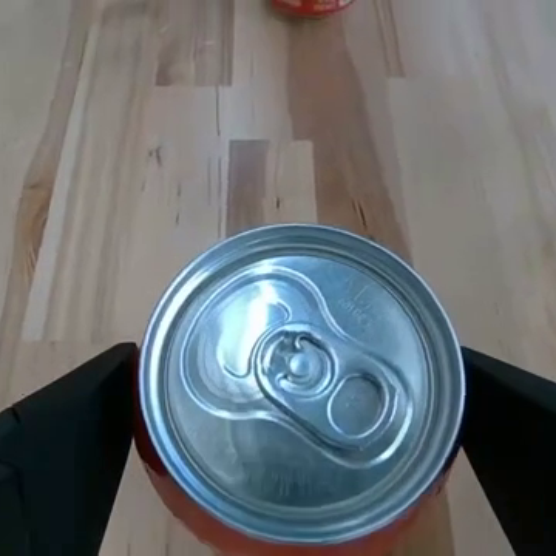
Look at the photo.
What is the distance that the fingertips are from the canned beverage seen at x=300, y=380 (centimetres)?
2.8
